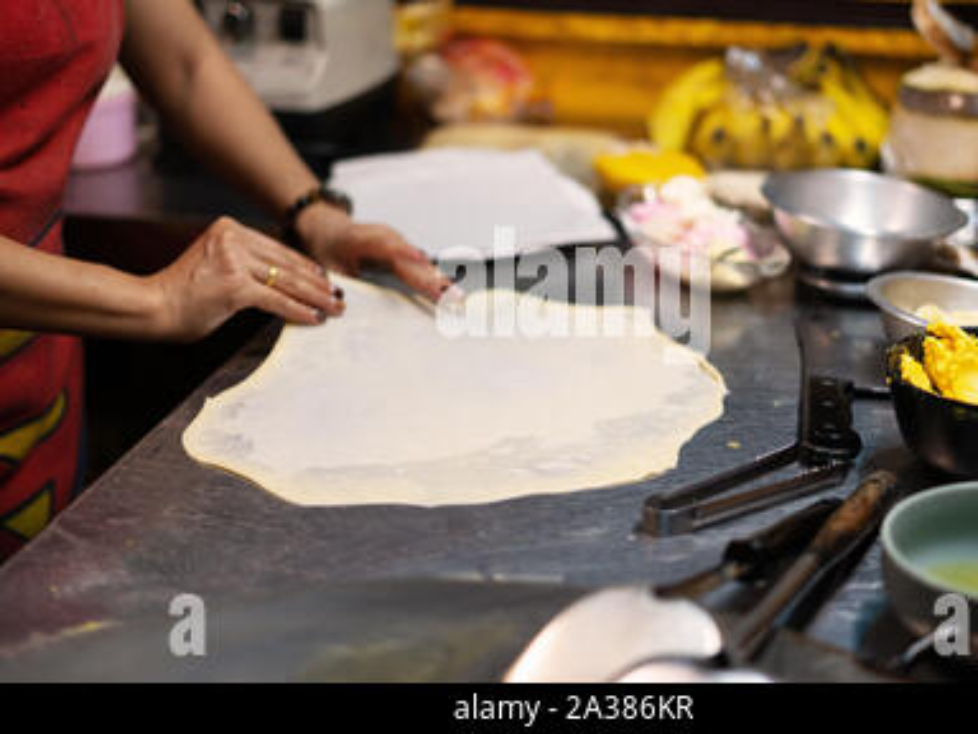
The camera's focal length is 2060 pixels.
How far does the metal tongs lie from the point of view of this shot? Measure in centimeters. 141 cm
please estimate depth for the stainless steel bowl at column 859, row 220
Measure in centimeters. 179 cm
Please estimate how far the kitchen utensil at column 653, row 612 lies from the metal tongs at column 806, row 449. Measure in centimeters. 30 cm
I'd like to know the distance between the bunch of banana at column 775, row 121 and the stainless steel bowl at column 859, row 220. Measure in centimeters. 26 cm
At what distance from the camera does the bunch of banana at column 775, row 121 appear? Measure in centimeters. 202 cm
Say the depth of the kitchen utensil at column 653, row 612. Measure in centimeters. 115 cm
